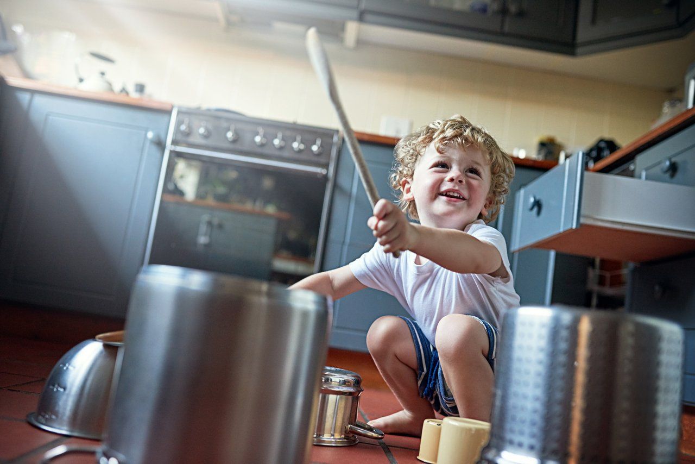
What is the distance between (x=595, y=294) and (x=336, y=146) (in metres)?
1.13

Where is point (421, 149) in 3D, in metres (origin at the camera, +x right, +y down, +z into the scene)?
(0.14, -0.16, 1.14)

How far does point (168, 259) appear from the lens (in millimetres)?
1975

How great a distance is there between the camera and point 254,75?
2662 millimetres

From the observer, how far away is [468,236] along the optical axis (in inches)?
29.6

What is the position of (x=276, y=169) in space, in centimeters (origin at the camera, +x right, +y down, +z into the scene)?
(-23, -20, 198)

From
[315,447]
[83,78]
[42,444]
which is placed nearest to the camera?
[42,444]

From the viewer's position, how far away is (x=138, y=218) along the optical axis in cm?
196

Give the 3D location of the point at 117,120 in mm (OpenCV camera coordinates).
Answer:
(-761, -368, 2004)

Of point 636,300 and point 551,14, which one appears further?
point 551,14

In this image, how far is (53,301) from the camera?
1.93 m

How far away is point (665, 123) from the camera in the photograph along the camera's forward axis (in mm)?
1530

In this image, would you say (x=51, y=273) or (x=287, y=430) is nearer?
(x=287, y=430)

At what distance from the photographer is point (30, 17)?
263 centimetres

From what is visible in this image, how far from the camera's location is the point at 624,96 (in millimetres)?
2736

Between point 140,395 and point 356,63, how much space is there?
240cm

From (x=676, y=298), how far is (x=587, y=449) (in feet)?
3.95

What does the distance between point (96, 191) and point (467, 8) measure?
150cm

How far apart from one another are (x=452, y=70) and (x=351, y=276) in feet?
6.25

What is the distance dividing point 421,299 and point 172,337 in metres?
0.65

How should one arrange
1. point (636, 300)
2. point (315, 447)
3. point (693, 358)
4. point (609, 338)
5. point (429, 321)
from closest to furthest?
point (609, 338)
point (315, 447)
point (429, 321)
point (693, 358)
point (636, 300)

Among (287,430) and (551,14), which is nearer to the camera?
(287,430)

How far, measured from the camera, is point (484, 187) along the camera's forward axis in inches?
40.7
